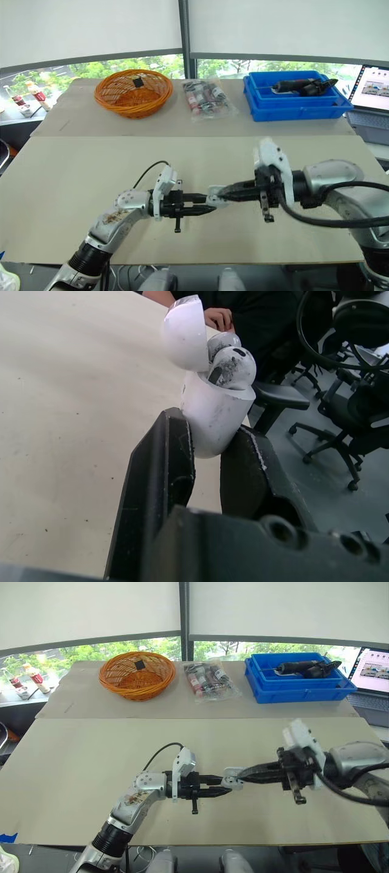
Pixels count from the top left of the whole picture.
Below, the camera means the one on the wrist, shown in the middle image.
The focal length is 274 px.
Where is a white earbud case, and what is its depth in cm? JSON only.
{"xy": [214, 409], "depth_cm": 7.8}
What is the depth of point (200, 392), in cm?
7.9
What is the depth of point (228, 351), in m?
0.079
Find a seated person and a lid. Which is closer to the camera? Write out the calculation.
Seated person: at (249, 292), depth ≈ 88.6 cm
Lid: at (186, 331), depth ≈ 7.4 cm
Depths: 7.4 < 88.6
Closer: lid
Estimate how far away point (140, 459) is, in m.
0.070
